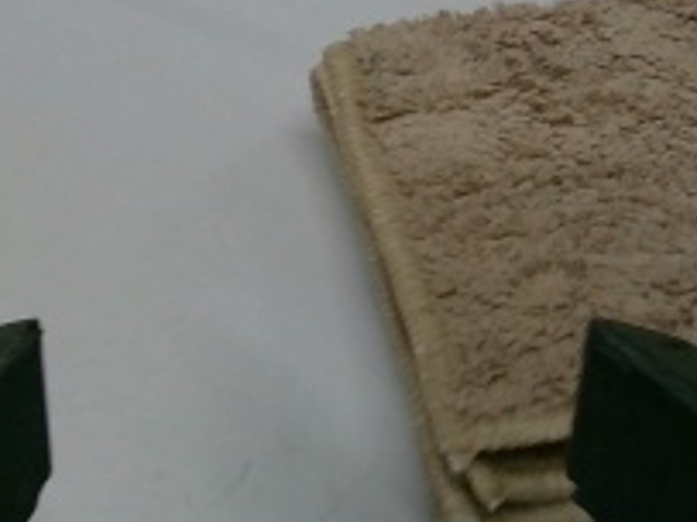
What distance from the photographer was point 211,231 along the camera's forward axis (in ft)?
0.596

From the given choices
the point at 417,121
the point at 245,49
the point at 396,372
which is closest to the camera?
the point at 396,372

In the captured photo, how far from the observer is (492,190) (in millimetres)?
166

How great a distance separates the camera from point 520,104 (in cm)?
18.3

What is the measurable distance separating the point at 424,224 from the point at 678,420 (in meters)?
0.084

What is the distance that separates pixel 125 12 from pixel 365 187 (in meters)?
0.129

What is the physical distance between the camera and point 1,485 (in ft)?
0.247

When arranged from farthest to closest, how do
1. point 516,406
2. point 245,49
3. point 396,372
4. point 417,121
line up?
point 245,49, point 417,121, point 396,372, point 516,406

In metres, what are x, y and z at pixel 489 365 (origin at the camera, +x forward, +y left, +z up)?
(0.135, -0.024, -0.019)

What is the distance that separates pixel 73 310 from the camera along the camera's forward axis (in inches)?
6.59

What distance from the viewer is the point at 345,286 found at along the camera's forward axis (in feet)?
0.557

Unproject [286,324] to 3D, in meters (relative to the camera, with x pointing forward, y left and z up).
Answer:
(0.164, 0.014, -0.014)

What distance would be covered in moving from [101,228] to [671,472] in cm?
14.3

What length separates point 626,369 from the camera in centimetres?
8.8

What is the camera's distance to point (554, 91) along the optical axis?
0.605 feet

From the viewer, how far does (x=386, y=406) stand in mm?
150

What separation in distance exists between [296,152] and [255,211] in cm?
2.2

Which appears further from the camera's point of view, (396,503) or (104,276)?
(104,276)

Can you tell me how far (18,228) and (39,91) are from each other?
0.057 m

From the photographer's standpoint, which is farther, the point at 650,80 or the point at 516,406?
the point at 650,80

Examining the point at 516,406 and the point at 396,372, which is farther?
the point at 396,372

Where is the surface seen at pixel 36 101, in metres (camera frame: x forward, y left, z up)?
(0.218, 0.094, 0.048)

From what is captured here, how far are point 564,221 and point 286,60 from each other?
0.104m
